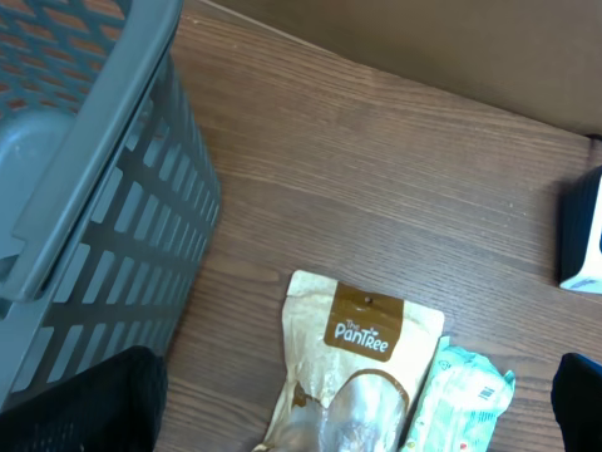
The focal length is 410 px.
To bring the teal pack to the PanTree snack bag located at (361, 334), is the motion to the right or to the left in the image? left
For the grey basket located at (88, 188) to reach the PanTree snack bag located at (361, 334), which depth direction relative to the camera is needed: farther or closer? farther
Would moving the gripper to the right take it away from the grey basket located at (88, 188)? yes
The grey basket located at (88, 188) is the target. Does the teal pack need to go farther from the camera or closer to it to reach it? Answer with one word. closer
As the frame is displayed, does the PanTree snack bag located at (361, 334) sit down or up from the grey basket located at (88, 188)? down
